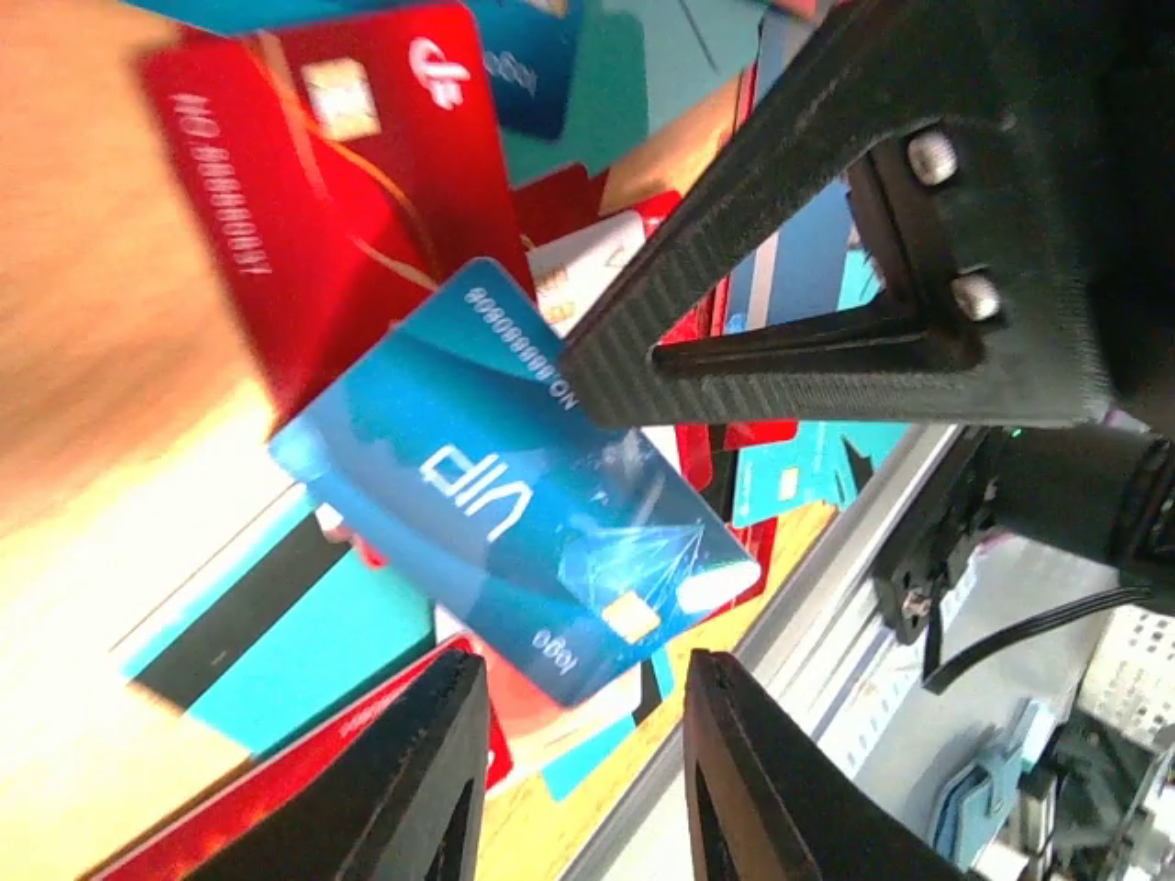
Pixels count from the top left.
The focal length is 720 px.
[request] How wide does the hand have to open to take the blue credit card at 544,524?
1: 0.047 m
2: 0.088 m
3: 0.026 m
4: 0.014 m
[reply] 1
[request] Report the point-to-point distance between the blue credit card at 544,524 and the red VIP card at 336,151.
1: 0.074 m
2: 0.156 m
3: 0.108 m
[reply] 1
